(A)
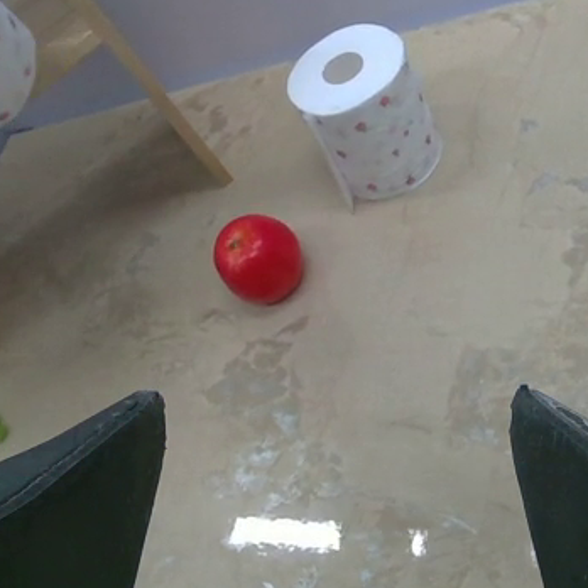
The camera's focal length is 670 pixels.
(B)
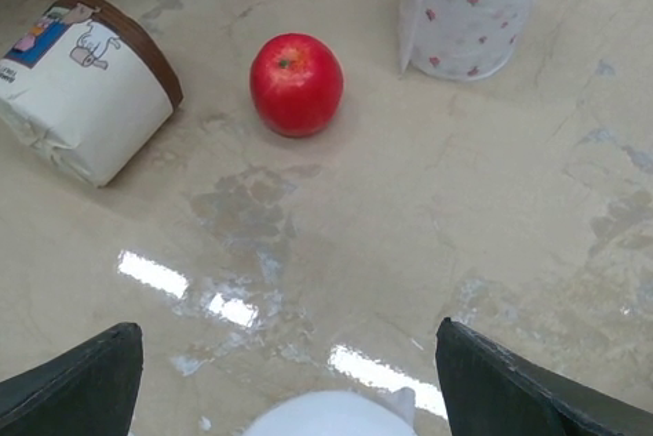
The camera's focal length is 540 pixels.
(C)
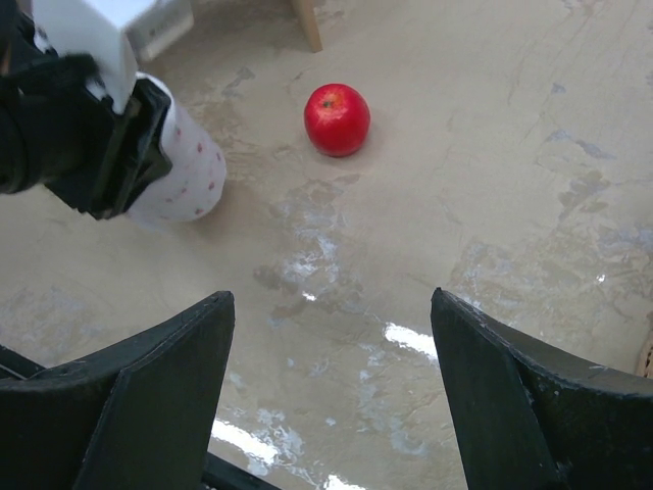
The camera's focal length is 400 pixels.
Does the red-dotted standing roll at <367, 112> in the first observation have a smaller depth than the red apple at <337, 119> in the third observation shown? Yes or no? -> No
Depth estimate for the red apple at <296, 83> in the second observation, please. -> 41.5 cm
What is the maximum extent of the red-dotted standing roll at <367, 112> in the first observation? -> 15.3 cm
